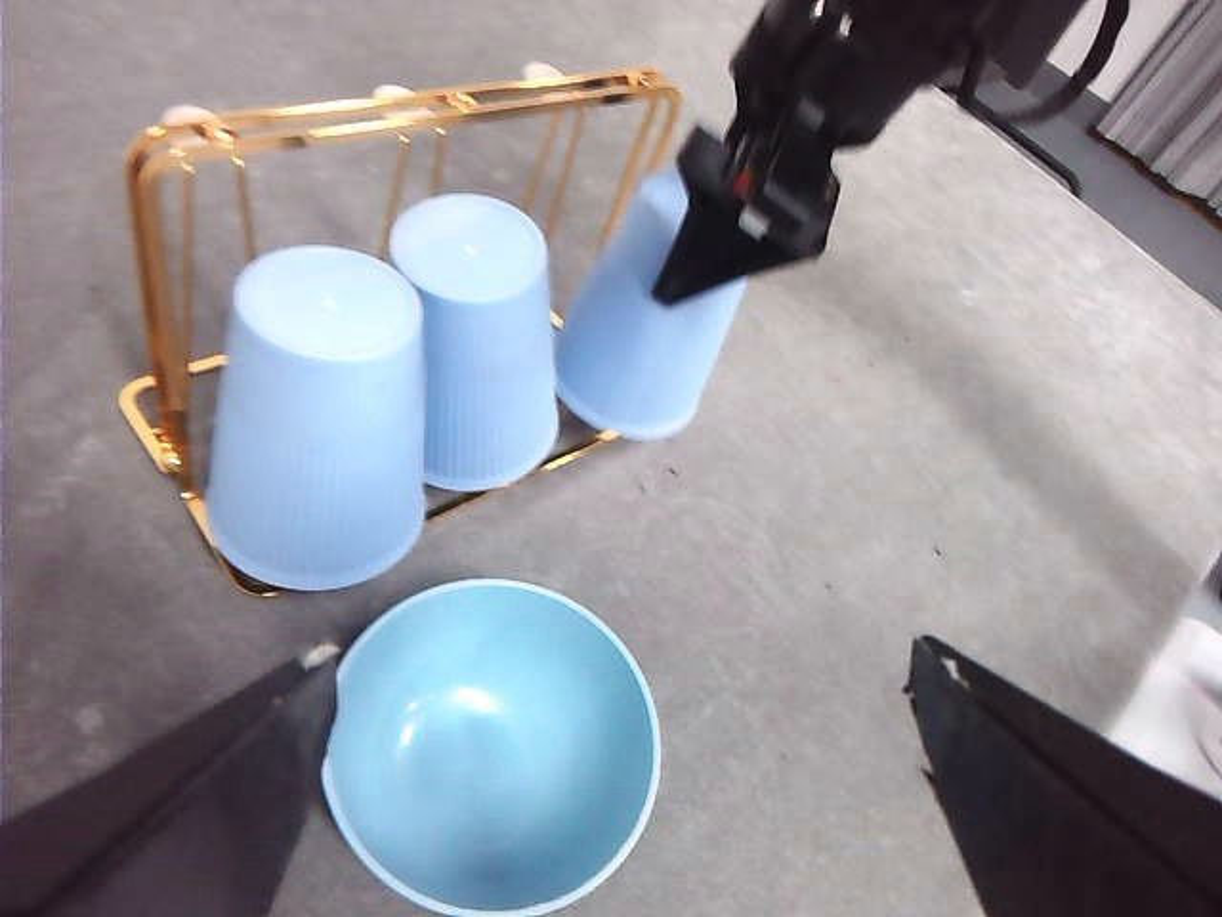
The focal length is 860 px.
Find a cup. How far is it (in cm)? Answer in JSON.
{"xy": [316, 482], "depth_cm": 29.6}
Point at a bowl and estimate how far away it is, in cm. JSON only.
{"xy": [493, 763], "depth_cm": 34.7}
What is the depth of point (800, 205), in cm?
31.8
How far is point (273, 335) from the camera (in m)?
0.263
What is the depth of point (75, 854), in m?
0.074
